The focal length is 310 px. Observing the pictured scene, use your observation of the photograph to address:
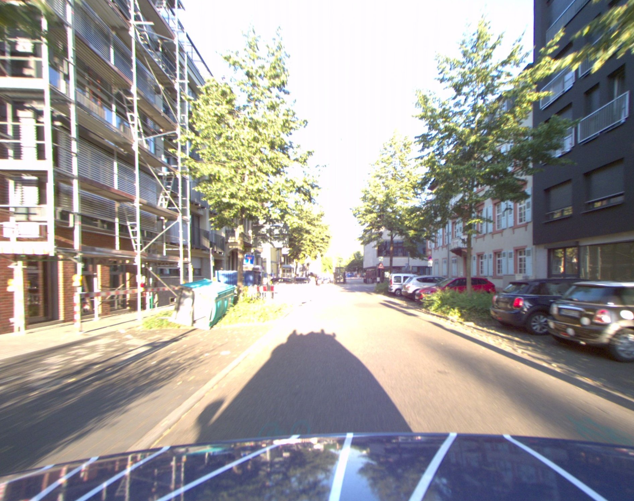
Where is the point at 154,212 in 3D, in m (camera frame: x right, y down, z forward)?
(-6.33, -1.42, 13.15)

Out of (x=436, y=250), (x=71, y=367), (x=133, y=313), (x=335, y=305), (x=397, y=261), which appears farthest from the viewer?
(x=397, y=261)

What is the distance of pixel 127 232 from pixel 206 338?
22.0ft

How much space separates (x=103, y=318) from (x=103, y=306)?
479mm

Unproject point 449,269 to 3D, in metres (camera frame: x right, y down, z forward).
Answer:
(12.88, 1.87, 28.08)

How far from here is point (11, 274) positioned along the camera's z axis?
376 inches

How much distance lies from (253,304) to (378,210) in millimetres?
16333

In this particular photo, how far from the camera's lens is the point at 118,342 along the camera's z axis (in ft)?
27.6

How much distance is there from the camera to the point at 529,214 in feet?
53.4

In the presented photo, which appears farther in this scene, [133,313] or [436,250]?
[436,250]

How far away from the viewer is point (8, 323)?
30.5 ft

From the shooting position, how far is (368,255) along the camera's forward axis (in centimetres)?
5519

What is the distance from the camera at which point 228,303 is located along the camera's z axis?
10702 mm

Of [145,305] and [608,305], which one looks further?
[145,305]

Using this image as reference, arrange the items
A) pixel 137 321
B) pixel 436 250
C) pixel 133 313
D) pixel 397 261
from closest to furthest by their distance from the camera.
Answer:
pixel 137 321 → pixel 133 313 → pixel 436 250 → pixel 397 261

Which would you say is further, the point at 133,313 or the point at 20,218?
the point at 133,313

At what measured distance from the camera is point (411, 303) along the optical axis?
17.5 m

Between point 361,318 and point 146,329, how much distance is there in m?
7.21

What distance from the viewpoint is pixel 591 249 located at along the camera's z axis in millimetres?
12079

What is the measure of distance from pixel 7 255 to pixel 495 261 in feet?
75.2

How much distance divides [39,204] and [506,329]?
1389 centimetres

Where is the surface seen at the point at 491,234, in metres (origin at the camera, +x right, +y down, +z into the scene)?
(12.36, -1.13, 20.39)

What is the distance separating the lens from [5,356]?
23.8ft
